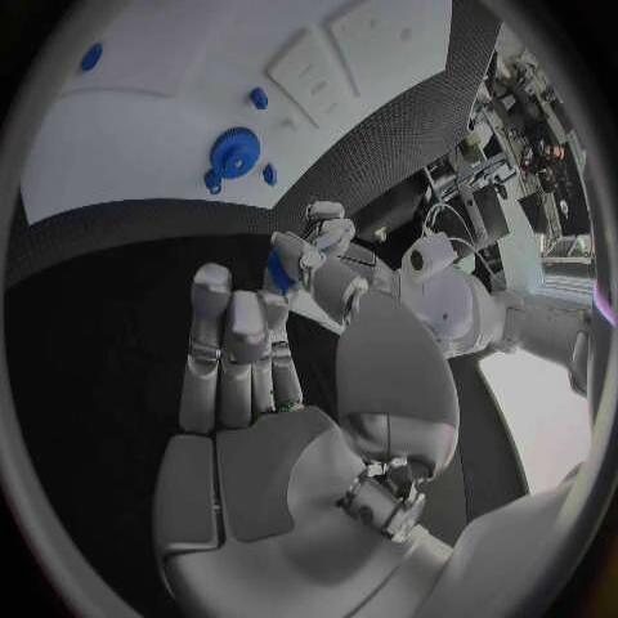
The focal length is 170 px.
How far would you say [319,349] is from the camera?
3.982 feet

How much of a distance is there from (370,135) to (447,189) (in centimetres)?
108.9

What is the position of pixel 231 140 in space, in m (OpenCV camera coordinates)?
(-0.078, -0.144, 0.142)

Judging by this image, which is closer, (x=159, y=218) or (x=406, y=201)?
(x=159, y=218)

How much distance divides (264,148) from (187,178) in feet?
0.34

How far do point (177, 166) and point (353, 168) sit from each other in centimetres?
34.5

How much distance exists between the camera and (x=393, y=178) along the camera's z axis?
46.7 cm

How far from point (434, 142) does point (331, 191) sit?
1.072 feet

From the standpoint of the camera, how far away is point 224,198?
237mm

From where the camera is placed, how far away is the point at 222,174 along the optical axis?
0.17 meters

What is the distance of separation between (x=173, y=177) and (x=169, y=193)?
0.03m

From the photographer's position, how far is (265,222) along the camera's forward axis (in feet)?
1.28

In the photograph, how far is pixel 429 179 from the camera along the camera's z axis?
847 mm

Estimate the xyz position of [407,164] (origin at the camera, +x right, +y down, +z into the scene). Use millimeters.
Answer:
(308, -350, 397)

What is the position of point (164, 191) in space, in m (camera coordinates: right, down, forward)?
(-0.172, -0.117, 0.153)

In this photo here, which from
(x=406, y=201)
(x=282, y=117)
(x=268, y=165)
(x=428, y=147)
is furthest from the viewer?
(x=406, y=201)

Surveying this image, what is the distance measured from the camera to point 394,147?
30.1cm

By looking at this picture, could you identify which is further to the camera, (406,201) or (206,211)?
(406,201)

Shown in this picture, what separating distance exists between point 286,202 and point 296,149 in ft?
0.46

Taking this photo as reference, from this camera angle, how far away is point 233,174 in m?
0.18

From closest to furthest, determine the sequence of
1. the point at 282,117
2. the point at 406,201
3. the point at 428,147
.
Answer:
the point at 282,117 → the point at 428,147 → the point at 406,201

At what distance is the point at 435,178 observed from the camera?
2.740ft

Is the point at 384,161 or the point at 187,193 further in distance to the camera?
the point at 384,161
